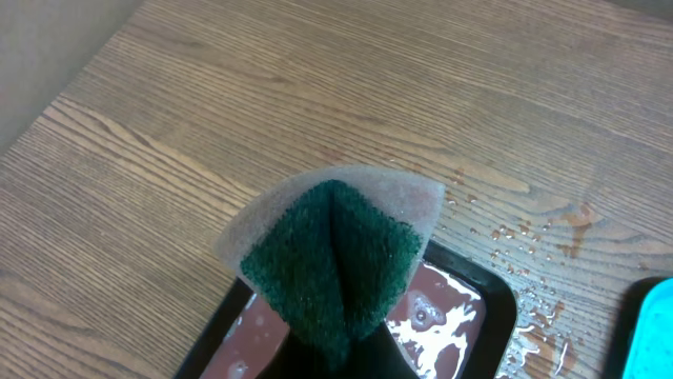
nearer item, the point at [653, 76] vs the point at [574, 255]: The point at [574, 255]
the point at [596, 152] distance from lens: 32 cm
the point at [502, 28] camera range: 38 cm
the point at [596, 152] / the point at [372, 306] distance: 35 cm
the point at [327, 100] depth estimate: 35 cm
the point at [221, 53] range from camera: 38 cm
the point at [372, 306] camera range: 7 cm
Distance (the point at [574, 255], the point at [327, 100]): 27 cm
